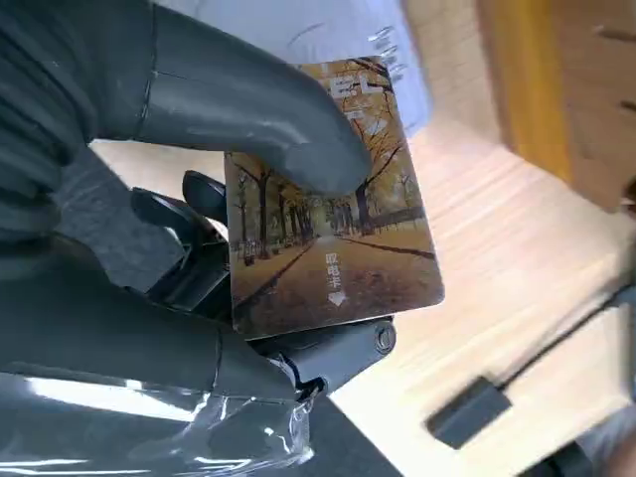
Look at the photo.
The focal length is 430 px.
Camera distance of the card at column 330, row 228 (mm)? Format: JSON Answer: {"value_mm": 123}
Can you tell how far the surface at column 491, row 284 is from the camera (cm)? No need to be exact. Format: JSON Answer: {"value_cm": 31}
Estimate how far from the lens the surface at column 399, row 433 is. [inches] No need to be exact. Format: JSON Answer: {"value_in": 15}
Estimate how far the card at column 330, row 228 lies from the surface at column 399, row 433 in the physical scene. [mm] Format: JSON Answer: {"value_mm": 327}
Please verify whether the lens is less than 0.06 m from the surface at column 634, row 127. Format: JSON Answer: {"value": false}
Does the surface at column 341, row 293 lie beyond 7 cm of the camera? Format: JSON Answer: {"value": true}
